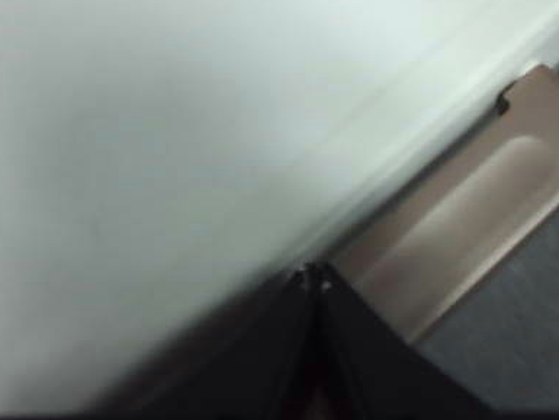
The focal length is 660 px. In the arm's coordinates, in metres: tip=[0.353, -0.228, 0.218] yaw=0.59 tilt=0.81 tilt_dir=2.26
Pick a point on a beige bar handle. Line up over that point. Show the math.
Beige bar handle: pixel (478, 205)
Spot straight below the gripper: (321, 313)
Gap right in the image: about 0.031 m
Gap up in the image: about 0.021 m
Image right, in the arm's axes = (cos(yaw), sin(yaw)) = (cos(0.59), sin(0.59)) = (0.831, 0.556)
Image up, in the arm's axes = (-sin(yaw), cos(yaw)) = (-0.556, 0.831)
Move = gap right * image right + gap up * image up = 0.031 * (0.831, 0.556) + 0.021 * (-0.556, 0.831) = (0.014, 0.035) m
Goal = tip + move = (0.353, -0.228) + (0.014, 0.035) = (0.367, -0.193) m
Length of the move = sqrt(0.014^2 + 0.035^2) = 0.038 m
Lined up to begin with (within 0.02 m)? 0.038 >= 0.02, so no
